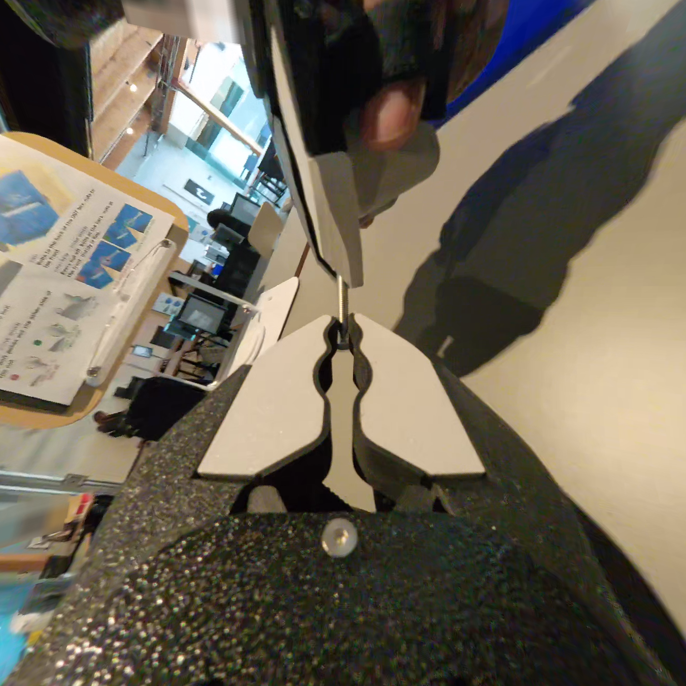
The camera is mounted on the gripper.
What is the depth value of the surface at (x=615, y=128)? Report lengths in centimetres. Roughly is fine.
15 cm

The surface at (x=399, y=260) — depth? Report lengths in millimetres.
249 mm

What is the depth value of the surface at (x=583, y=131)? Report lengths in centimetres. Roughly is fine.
17 cm

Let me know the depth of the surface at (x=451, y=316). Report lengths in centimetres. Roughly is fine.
18 cm

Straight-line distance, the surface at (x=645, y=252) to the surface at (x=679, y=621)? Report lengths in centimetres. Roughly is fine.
13 cm

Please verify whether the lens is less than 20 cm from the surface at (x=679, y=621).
yes

